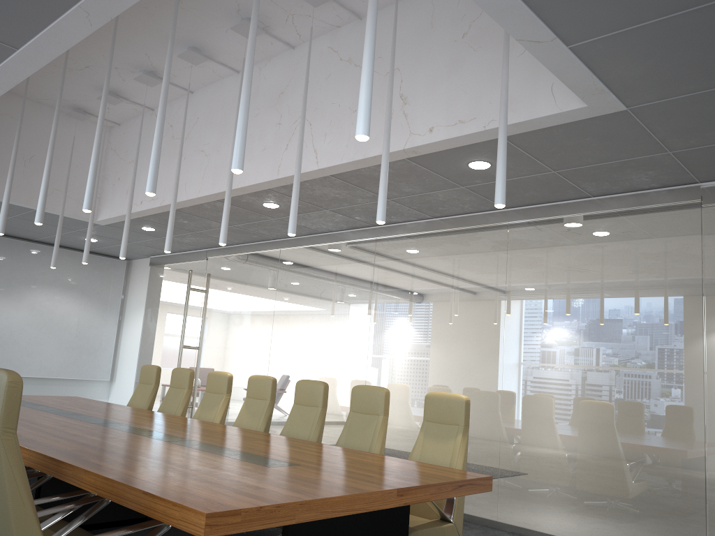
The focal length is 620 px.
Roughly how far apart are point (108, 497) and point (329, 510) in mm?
1098

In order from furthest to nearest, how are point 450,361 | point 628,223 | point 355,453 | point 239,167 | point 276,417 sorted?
point 276,417, point 450,361, point 628,223, point 355,453, point 239,167

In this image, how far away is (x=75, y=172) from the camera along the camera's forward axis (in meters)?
9.28

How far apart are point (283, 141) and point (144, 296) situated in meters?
7.08

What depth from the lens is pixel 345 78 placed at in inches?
243

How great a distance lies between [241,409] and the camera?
6894mm

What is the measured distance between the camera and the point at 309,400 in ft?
20.5

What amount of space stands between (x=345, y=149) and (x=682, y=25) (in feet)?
10.6

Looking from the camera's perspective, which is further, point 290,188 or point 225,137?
point 225,137

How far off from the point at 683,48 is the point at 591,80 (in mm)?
567

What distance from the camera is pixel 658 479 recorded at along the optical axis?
18.4 ft

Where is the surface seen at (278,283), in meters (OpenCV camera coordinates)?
(-1.23, 0.23, 9.69)

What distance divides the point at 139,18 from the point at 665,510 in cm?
701

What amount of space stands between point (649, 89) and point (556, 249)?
2.76 meters

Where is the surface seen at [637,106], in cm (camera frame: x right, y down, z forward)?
(196, -113, 433)

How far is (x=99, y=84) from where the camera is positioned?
26.7ft

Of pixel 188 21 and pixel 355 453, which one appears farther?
pixel 188 21

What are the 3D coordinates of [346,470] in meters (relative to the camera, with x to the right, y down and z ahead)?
(-0.07, 1.29, 3.96)

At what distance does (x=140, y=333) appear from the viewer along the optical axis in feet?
40.4

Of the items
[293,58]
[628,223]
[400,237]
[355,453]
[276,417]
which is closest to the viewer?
[355,453]

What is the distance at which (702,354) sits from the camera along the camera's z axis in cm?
555

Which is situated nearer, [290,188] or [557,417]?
[557,417]

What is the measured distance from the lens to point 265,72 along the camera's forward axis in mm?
7129
